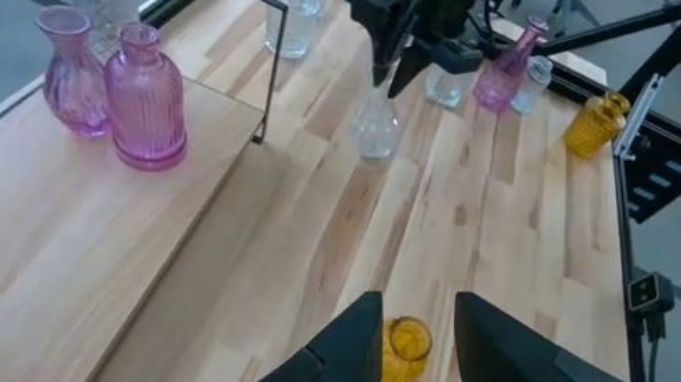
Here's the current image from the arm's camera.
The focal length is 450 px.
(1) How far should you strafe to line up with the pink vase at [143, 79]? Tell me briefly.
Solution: From here, 20.8 cm to the left.
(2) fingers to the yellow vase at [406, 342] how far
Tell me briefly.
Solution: Something like 24.4 cm.
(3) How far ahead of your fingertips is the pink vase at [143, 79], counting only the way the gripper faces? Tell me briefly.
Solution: 28.7 cm ahead.
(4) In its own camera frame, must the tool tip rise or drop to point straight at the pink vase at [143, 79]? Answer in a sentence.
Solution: Go up.
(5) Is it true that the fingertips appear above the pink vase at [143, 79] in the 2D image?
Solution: No.
